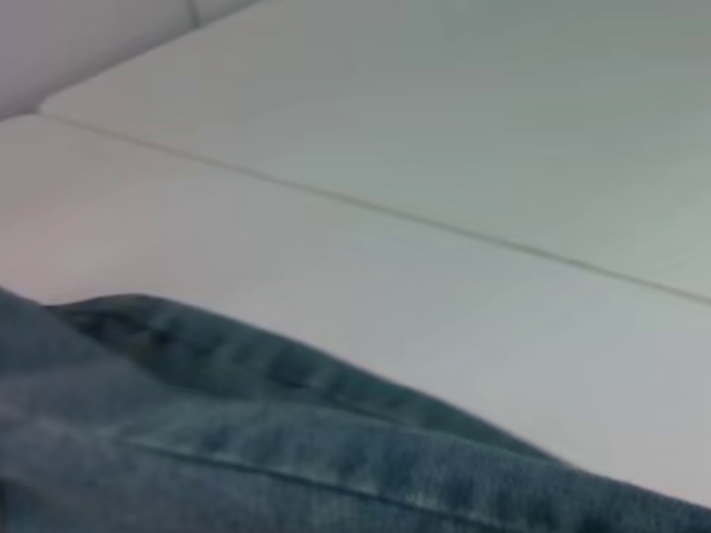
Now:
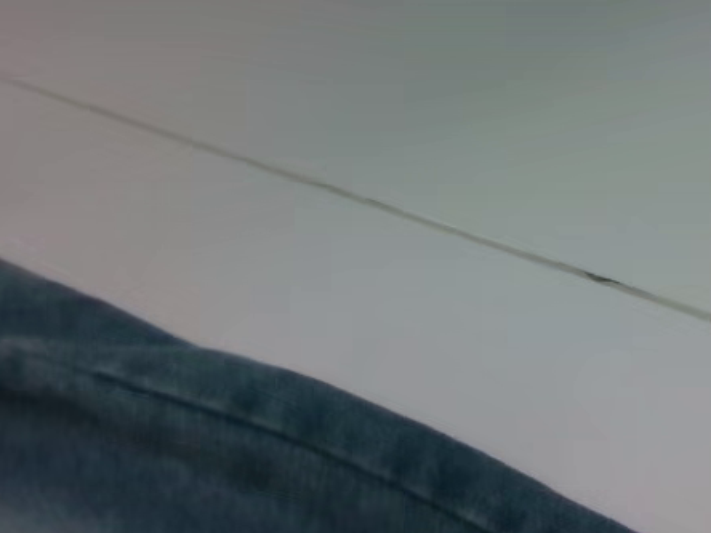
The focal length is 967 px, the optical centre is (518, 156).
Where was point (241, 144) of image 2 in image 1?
[461, 217]
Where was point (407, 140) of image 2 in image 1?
[599, 199]
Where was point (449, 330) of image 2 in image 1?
[649, 375]
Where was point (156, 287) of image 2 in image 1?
[410, 350]
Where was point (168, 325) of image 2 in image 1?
[424, 383]
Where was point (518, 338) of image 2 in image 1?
[709, 380]
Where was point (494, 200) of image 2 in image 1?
[680, 252]
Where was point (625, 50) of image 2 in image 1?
out of view
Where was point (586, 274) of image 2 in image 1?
out of view
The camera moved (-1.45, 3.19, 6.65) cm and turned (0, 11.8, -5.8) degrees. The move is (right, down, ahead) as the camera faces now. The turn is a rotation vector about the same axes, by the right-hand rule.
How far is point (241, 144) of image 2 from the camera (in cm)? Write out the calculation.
Match in image 1: (461, 217)
Lens distortion: small
Without the rotation = (461, 217) rotated by (0, -11.8, 5.8) degrees = (250, 203)
Disparity in y = 203 - 144 = 59 px
Pixels from centre = 203 - 156 = 47 px
Depth = (focal length * move down - pixels from centre * move ahead) / disparity = (967 * 3.19 - 47 * 6.65) / 59 = (3084.73 - 312.55) / 59 = 2772.18 / 59 = 47.0 cm
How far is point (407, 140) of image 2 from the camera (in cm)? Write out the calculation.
Match in image 1: (599, 199)
Lens distortion: small
Without the rotation = (599, 199) rotated by (0, -11.8, 5.8) degrees = (395, 197)
Disparity in y = 197 - 140 = 57 px
Pixels from centre = 197 - 156 = 41 px
Depth = (focal length * move down - pixels from centre * move ahead) / disparity = (967 * 3.19 - 41 * 6.65) / 57 = (3084.73 - 272.65) / 57 = 2812.08 / 57 = 49.3 cm
